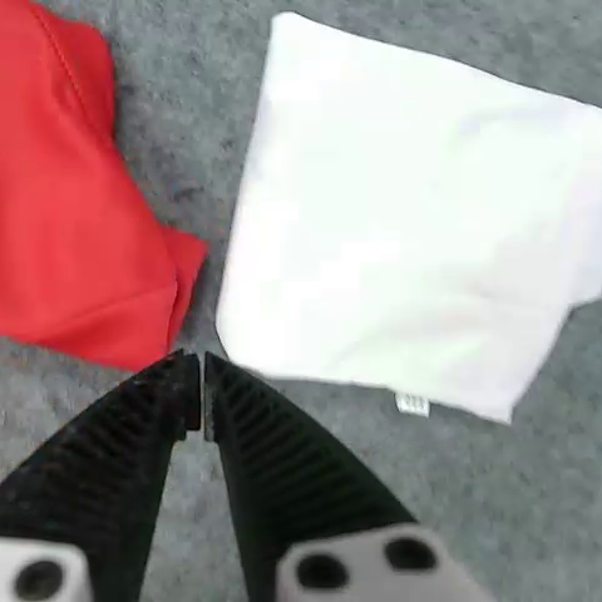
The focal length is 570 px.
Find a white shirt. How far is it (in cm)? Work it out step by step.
Position in the image: (415, 240)
Opposite edges: (395, 391), (460, 64)
Size in the image = sqrt((460 - 395)**2 + (391 - 64)**2) = 333 px
Actual size ~ 13.8 cm
Depth = focal length * actual size / size in the image = 570 * 13.8 / 333 = 23.6 cm
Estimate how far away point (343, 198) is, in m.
0.23
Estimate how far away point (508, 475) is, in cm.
29.3
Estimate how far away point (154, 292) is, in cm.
22.5
